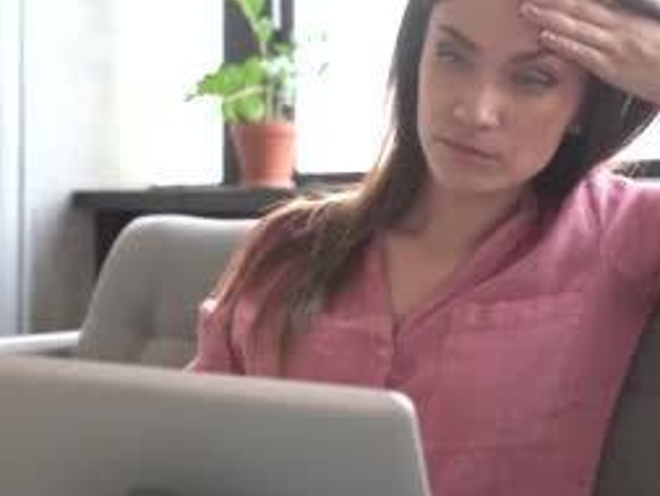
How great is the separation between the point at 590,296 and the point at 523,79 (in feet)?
0.61

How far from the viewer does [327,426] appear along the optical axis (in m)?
0.64

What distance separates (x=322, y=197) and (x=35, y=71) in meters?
1.38

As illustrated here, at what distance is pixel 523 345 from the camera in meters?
0.97

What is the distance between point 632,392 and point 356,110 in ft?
4.74

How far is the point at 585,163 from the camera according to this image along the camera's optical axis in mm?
1079

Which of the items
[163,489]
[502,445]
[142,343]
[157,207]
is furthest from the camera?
[157,207]

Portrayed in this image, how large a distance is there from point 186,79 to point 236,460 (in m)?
2.13

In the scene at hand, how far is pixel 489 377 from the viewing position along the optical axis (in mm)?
969

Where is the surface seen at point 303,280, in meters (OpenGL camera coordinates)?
(-0.02, -0.03, -1.09)

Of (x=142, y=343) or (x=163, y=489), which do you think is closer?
(x=163, y=489)

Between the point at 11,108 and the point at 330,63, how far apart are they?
2.11 ft

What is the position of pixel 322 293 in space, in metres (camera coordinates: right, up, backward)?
(-0.01, -0.04, -1.08)

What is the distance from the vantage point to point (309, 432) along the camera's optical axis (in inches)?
25.6

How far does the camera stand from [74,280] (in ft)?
8.40

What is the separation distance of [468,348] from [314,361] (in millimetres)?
141

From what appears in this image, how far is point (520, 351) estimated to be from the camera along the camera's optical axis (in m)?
0.97

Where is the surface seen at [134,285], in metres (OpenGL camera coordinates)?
(-0.27, -0.05, -1.67)

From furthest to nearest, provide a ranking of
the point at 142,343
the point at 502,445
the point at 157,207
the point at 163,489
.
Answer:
the point at 157,207, the point at 142,343, the point at 502,445, the point at 163,489

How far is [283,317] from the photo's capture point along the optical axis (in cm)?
107

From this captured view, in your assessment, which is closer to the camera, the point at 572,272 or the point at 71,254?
the point at 572,272

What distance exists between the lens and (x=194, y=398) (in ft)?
2.25

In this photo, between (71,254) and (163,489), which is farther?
(71,254)
